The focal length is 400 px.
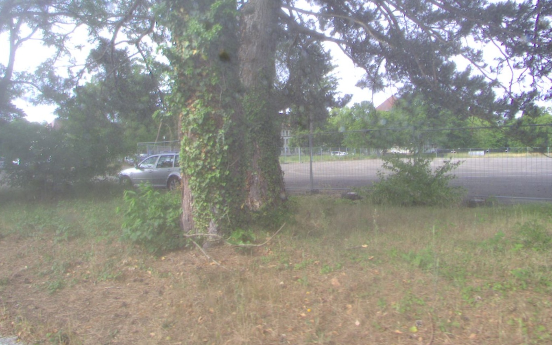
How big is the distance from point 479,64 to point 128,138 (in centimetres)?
942

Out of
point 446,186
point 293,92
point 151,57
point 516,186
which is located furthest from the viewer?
point 516,186

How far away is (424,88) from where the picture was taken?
13259mm

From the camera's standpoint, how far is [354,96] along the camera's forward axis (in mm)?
15435

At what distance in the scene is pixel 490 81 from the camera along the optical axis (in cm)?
1000

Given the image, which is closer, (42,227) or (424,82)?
(42,227)

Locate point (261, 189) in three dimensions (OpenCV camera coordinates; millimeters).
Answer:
(-251, 279, 6841)

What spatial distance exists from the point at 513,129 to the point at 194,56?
772cm

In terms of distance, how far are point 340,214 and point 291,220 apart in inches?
86.6

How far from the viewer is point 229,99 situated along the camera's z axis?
4606 mm

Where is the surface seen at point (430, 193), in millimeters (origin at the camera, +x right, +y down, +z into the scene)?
(3536, 460, 9205)

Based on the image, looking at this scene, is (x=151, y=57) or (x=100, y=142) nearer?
(x=151, y=57)

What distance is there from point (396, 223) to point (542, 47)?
14.2ft

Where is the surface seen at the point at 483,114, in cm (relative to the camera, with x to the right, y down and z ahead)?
(475, -128, 920)

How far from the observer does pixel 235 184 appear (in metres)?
4.78

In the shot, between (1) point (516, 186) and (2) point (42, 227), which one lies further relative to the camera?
(1) point (516, 186)

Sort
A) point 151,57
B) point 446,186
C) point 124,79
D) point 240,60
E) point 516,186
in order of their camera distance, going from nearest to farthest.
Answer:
point 151,57 < point 240,60 < point 446,186 < point 124,79 < point 516,186

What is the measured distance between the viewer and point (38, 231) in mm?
5946

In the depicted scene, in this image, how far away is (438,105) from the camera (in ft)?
43.2

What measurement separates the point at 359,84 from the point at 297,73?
2.52 metres

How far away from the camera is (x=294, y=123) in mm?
15210

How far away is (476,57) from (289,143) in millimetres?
6895

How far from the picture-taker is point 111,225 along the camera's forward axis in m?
5.98
